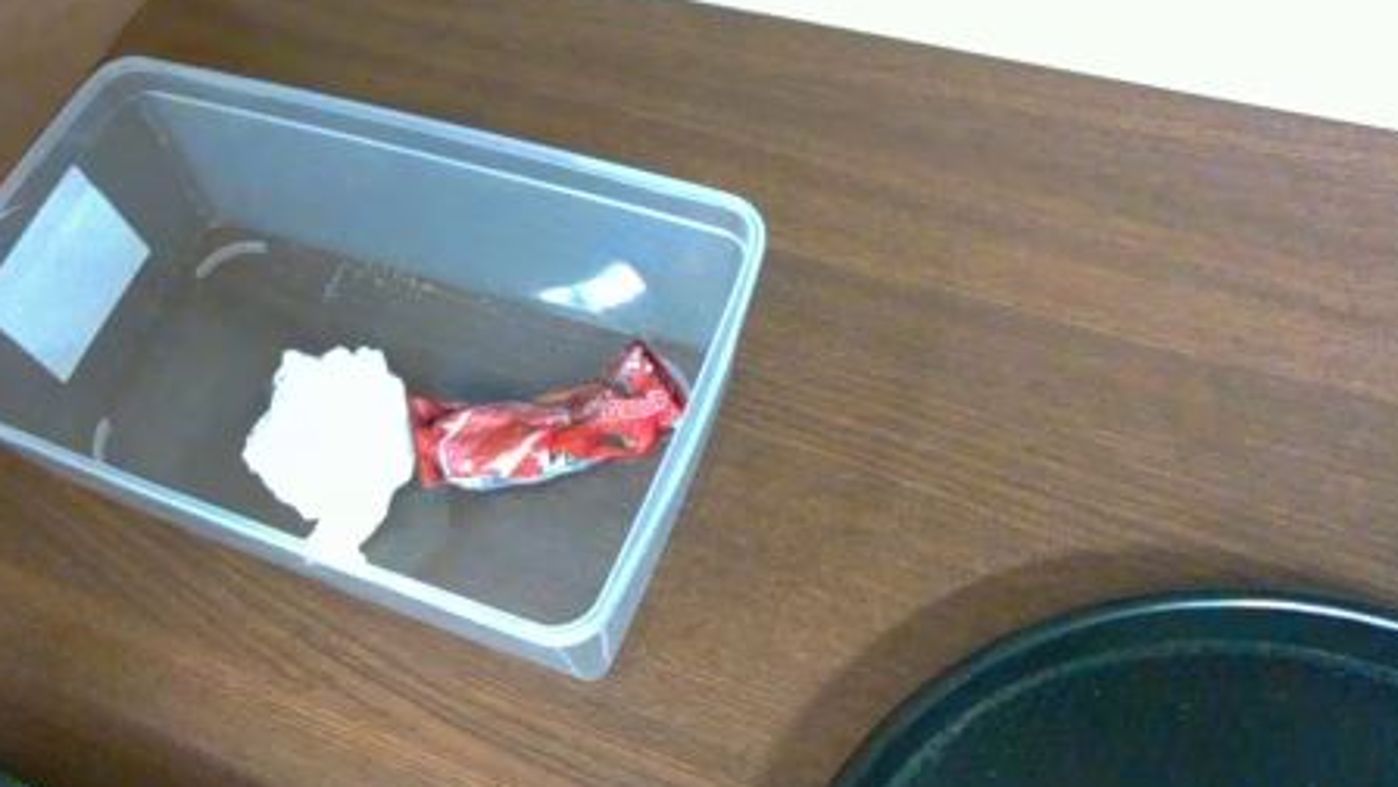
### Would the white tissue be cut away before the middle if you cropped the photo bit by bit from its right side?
No.

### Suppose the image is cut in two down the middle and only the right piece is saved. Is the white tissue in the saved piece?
No.

